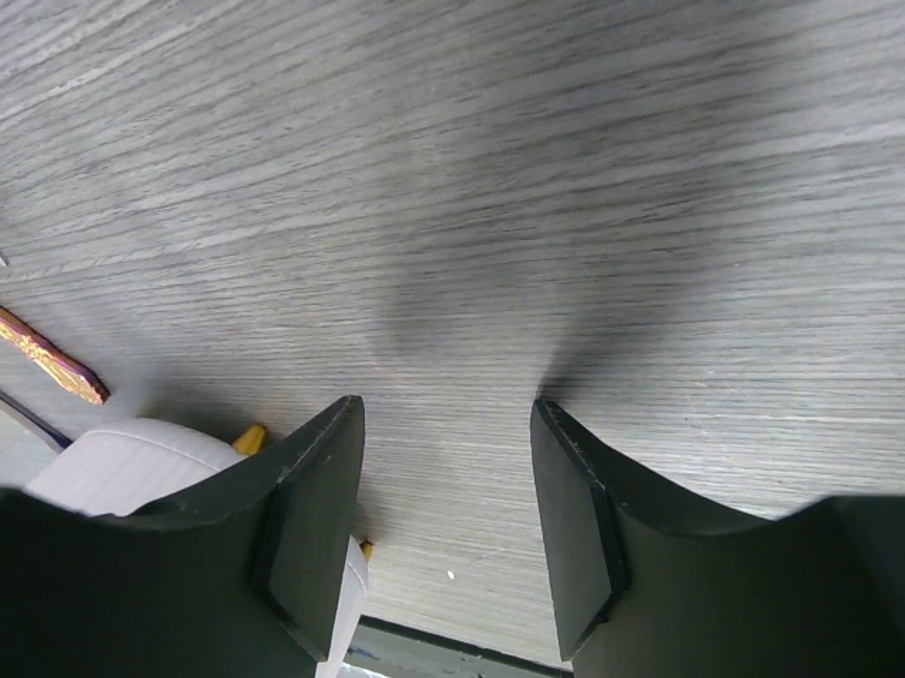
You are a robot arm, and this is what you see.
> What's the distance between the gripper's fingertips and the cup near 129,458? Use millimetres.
126
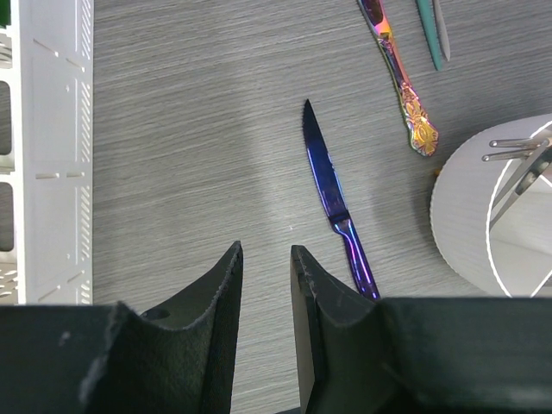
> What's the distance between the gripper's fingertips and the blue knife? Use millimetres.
161
